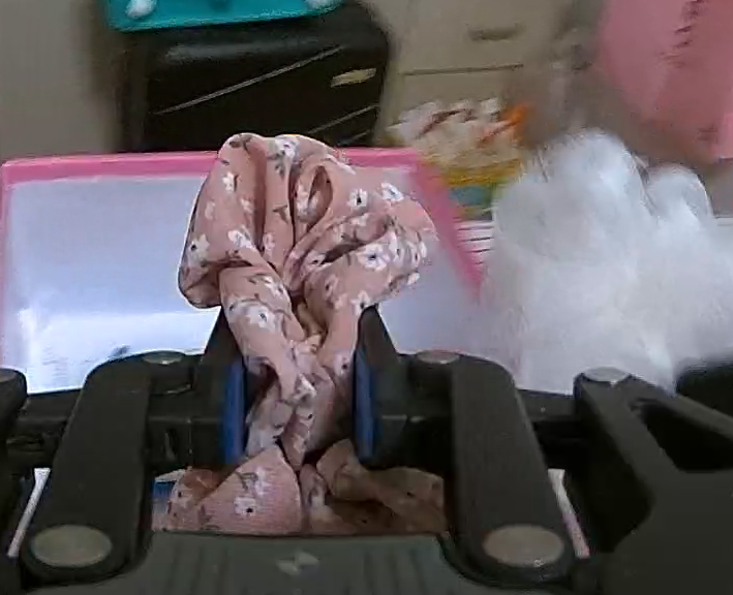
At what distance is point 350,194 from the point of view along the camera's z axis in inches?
6.20

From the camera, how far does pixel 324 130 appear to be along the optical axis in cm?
100.8

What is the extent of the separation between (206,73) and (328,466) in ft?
2.665

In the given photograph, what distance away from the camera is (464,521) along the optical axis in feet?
0.226

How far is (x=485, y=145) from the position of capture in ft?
4.351

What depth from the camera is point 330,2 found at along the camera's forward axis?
905mm

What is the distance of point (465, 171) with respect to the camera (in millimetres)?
1311

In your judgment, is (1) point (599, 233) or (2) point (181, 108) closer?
(1) point (599, 233)

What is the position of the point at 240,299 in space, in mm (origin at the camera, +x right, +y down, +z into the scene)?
(-23, 0, 142)

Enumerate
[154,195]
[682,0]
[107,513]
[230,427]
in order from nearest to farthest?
1. [107,513]
2. [230,427]
3. [154,195]
4. [682,0]

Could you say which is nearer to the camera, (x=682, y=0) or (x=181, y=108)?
(x=181, y=108)

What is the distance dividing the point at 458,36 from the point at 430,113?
153 mm

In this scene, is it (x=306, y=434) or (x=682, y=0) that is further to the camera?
(x=682, y=0)

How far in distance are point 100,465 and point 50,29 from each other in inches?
41.13

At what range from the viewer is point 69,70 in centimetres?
101.9

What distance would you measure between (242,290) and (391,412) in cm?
5.0

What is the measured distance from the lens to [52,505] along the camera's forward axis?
2.63 inches

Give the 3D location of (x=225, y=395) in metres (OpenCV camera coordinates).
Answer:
(-0.019, 0.014, 0.106)

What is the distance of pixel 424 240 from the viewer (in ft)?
0.526

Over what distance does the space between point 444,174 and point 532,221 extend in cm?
116.6

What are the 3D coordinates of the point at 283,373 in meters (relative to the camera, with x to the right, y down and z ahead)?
(-0.014, 0.013, 0.135)

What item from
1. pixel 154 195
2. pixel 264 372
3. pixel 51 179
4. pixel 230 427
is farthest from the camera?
pixel 154 195

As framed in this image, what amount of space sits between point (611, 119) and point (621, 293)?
3.941 ft
